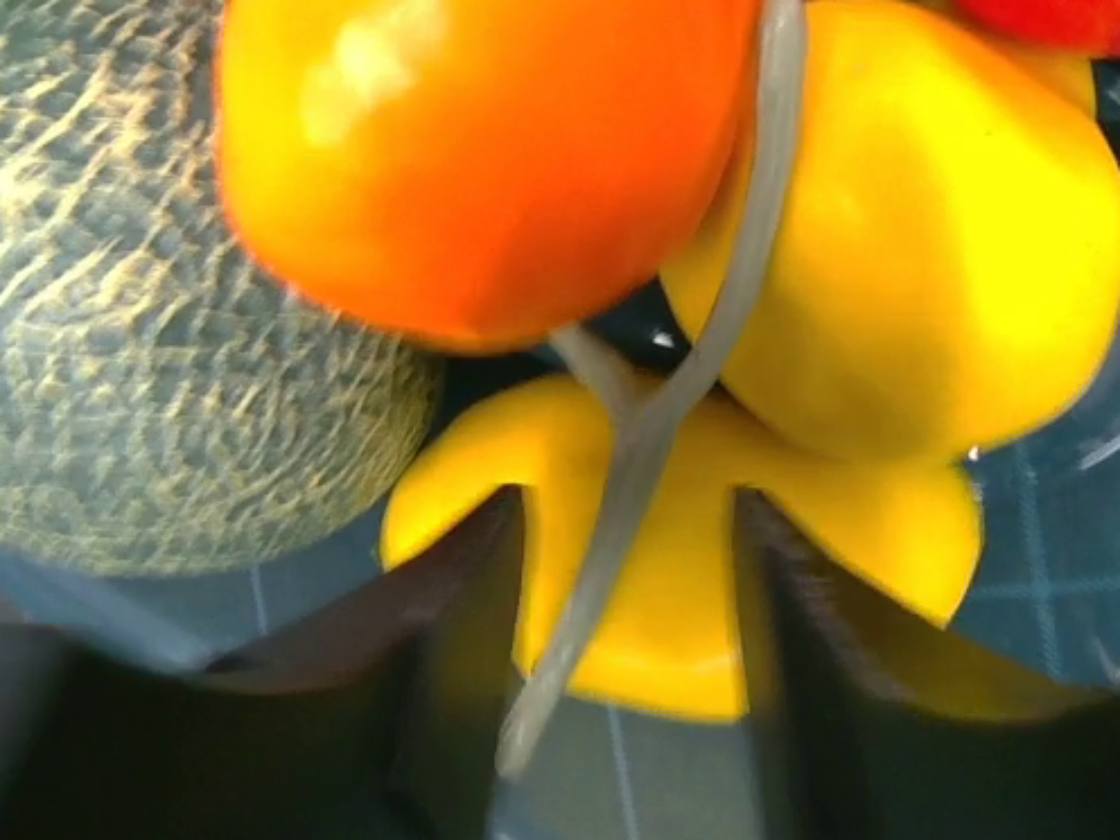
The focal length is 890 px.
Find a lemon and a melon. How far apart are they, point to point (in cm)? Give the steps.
Lemon: at (938, 310), depth ~ 12.6 cm
Melon: at (138, 407), depth ~ 13.1 cm
Offset in the image plane ~ 11.9 cm
Depth offset = 13.1 - 12.6 = 0.5 cm
Distance = sqrt(offset in the image plane**2 + depth offset**2) = sqrt(11.9**2 + 0.5**2) = 11.9 cm
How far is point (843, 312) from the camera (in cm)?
13.0
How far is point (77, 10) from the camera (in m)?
0.131
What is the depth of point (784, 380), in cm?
13.9
